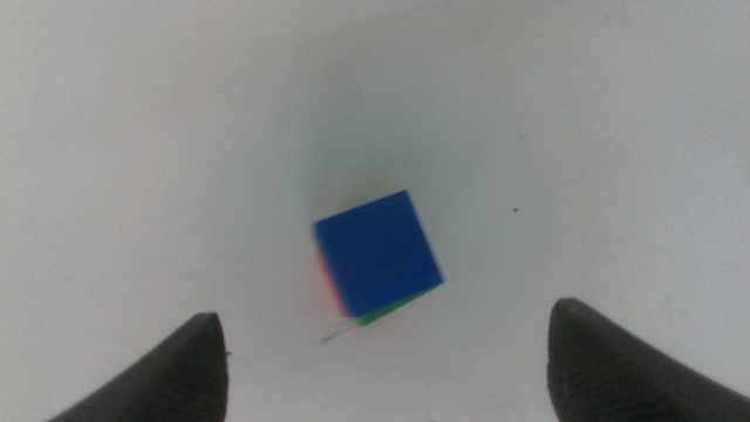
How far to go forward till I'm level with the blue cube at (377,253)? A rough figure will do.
13 cm more.
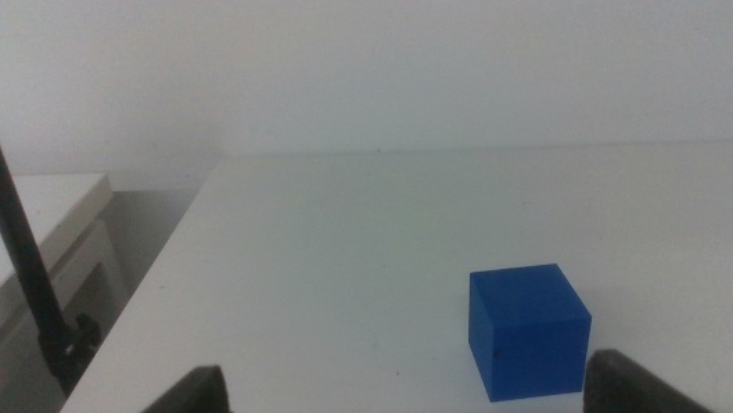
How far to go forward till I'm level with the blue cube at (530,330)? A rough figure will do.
17 cm more.
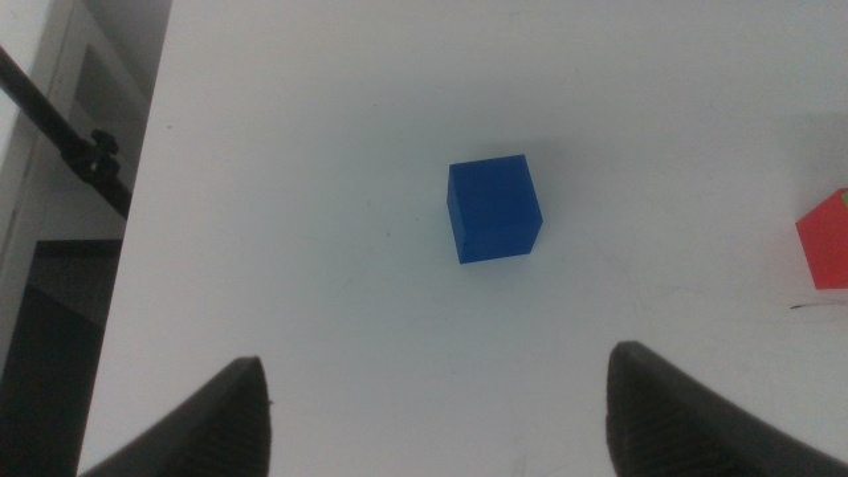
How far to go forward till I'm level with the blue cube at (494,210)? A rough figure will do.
24 cm more.
